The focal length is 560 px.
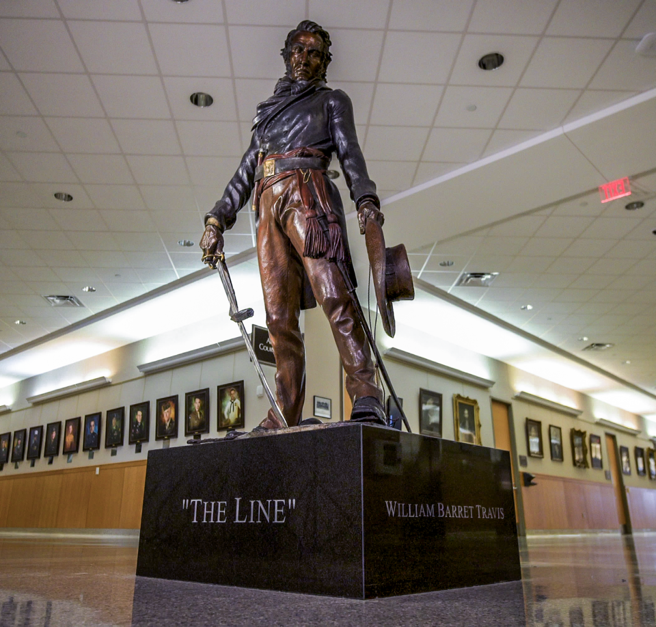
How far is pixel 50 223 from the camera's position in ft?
26.2

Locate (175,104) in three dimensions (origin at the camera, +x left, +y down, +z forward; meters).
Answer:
(1.54, -2.11, 5.68)

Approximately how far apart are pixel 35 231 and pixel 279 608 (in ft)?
27.2

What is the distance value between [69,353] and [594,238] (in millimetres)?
11875

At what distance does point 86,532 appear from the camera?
11.8 m

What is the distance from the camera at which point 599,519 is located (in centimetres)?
1669

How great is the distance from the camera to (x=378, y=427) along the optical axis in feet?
5.60

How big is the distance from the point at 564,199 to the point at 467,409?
21.0 feet

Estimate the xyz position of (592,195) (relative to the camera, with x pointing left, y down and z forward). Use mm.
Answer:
(-3385, -1515, 7203)

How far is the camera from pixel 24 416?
49.9 feet

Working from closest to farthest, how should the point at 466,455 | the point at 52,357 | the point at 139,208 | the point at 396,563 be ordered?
the point at 396,563, the point at 466,455, the point at 139,208, the point at 52,357

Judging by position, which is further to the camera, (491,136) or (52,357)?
(52,357)

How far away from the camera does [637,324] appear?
12289 mm

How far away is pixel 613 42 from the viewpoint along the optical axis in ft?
16.2

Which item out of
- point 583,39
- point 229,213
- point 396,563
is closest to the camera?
point 396,563

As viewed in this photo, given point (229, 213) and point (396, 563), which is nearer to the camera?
point (396, 563)

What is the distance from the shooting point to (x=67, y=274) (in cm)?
971

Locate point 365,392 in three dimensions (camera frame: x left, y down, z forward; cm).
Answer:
(-14, 29, 205)

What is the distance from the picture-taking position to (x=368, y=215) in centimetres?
215

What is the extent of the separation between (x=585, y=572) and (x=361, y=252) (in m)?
6.54

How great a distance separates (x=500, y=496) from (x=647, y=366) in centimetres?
1572

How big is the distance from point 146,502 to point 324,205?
4.56 feet
